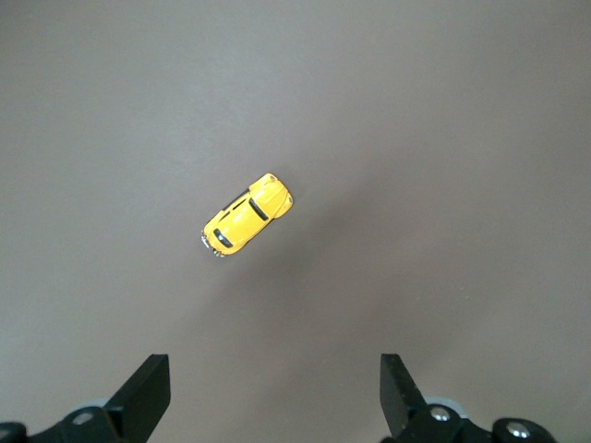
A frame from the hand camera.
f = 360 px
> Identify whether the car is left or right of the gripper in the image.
left
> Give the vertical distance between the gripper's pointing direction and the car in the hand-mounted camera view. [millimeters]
up by 53mm
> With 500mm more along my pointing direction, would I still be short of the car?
no
